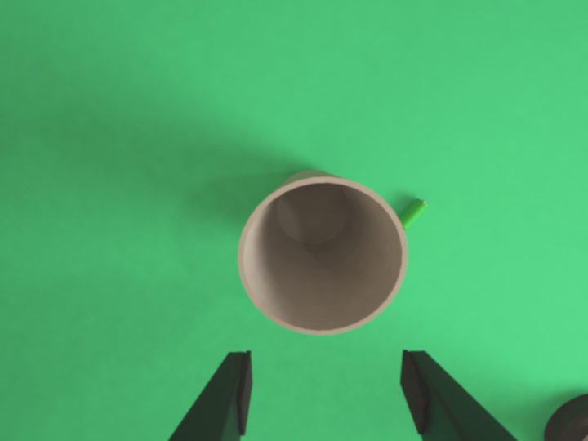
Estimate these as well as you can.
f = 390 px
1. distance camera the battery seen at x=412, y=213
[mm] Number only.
303
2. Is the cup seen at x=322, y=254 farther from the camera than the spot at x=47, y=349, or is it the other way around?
spot at x=47, y=349
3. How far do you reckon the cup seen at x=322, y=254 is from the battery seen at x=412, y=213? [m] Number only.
0.078
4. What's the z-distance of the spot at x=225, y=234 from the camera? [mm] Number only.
318
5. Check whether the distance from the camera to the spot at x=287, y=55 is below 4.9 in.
nope
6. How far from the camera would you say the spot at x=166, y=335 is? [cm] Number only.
34.4
